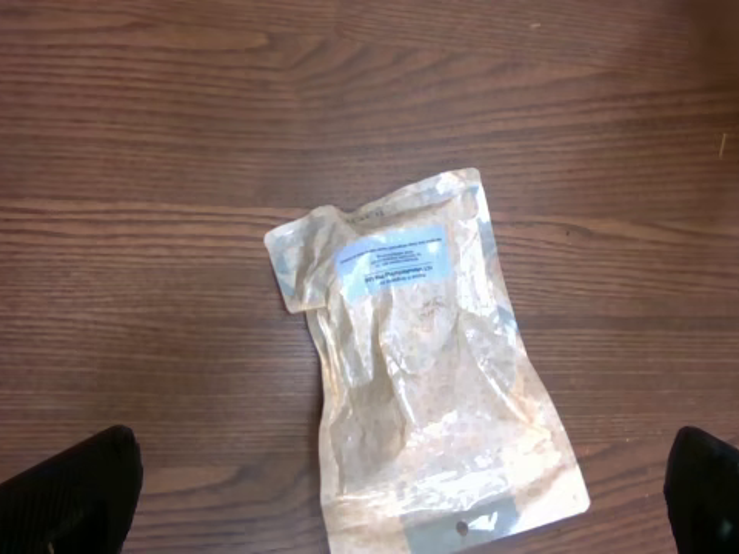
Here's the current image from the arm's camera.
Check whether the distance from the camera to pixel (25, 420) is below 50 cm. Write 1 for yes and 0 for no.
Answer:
1
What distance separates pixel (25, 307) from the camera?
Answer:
30.5 cm
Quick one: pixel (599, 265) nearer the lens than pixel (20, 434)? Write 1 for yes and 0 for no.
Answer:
0
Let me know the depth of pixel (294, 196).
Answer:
33.5 cm
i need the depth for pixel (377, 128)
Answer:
34.9 cm
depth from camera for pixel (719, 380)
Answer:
36.4 cm
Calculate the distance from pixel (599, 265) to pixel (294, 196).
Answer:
22.5 cm
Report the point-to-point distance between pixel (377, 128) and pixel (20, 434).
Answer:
28.9 cm
